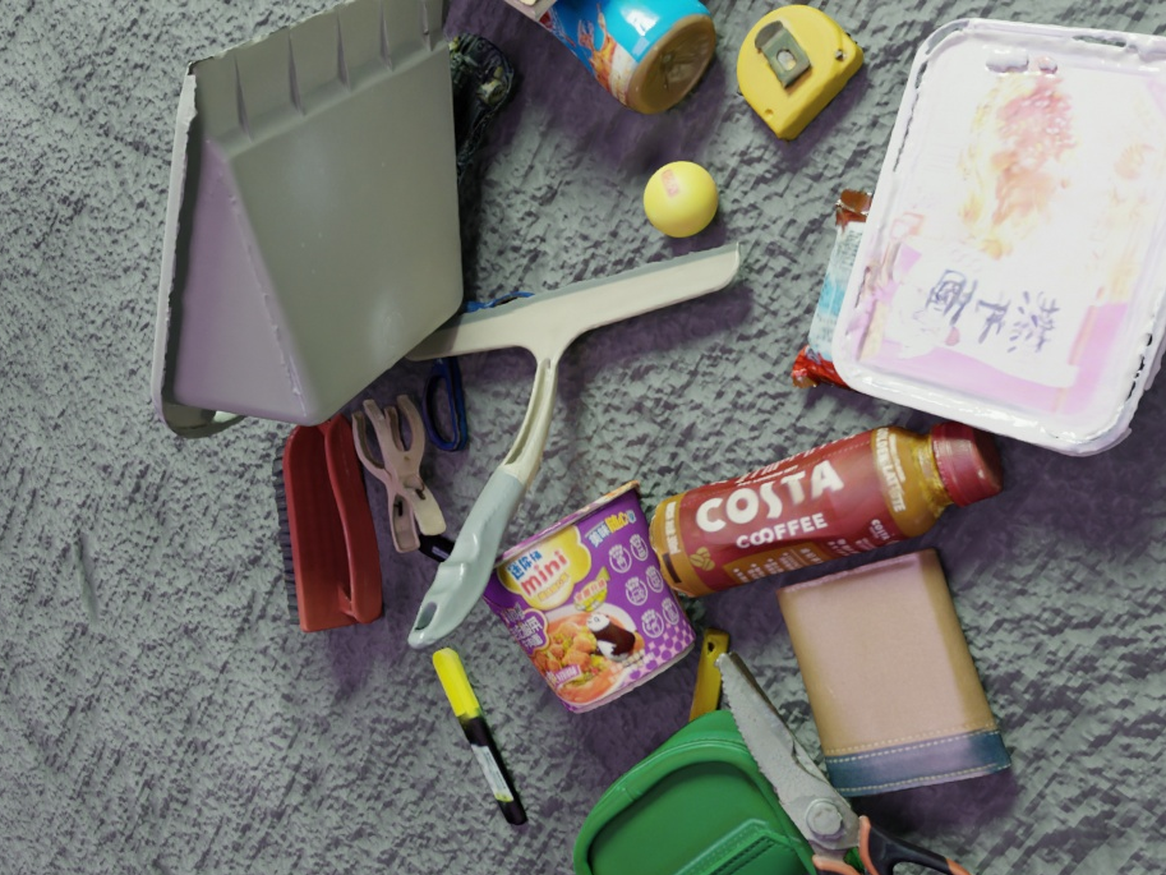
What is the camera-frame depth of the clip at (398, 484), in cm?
76.9
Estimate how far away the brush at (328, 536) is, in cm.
79.7
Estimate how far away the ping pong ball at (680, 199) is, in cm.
64.1
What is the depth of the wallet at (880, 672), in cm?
59.9
